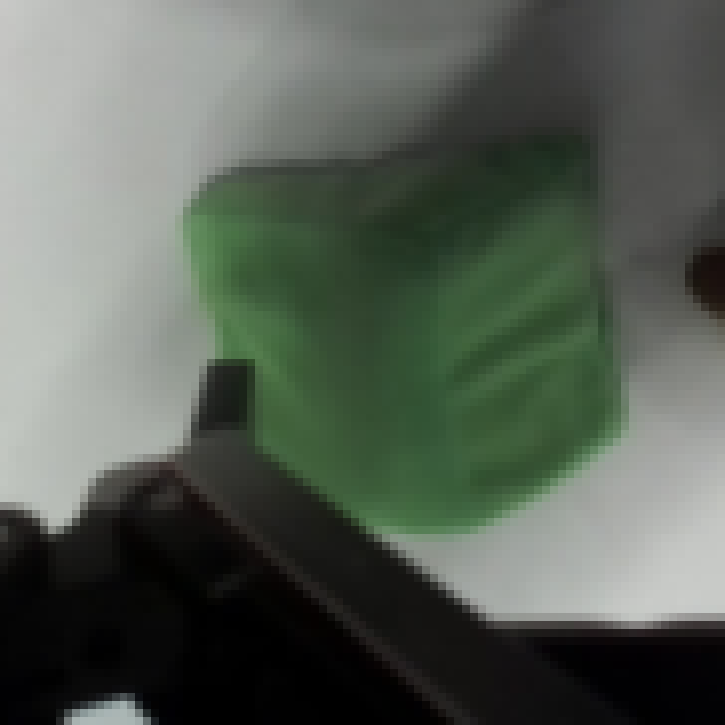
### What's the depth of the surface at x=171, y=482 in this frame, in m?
That's 0.107 meters.

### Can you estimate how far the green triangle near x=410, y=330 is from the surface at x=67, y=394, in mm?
About 100 millimeters, straight-line.

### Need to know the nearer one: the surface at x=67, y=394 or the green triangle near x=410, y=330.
The green triangle near x=410, y=330 is closest.

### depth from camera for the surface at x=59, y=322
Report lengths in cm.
Looks like 23.9 centimeters.

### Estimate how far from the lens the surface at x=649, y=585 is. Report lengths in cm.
Looks like 28.0 centimeters.

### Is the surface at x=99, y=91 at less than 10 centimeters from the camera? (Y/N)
N

